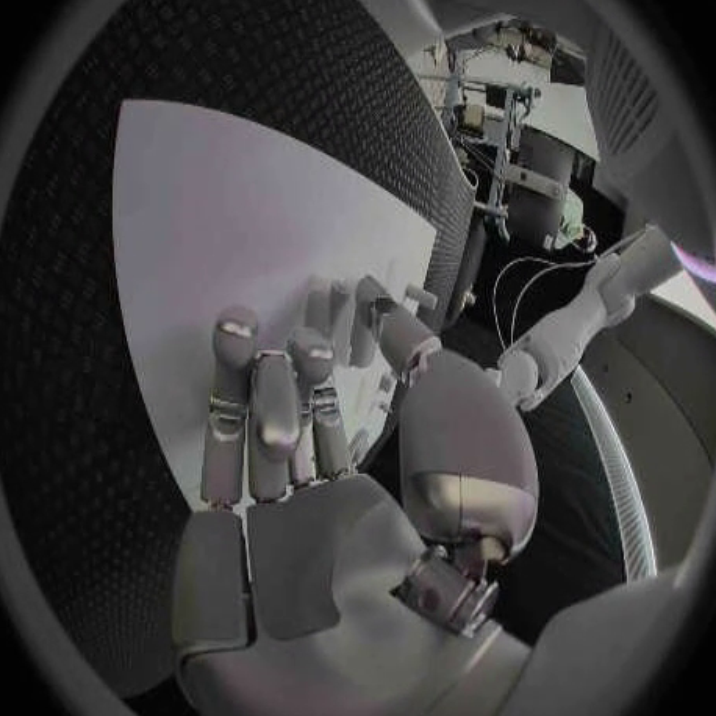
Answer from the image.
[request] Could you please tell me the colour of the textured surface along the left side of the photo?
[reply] Black or very dark grey
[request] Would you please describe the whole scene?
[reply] A grey robotic hand with jointed fingers reaches over a pale, smooth panel beside a dark, textured surface. Another pale robotic limb is on the right, with thin cables nearby. Metal framing and assorted equipment can be seen in the background at the top.
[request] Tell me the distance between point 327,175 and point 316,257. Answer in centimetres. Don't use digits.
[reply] five centimetres
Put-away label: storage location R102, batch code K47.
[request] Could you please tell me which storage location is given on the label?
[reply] R102
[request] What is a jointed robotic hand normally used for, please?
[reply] It is normally used for gripping and handling objects.
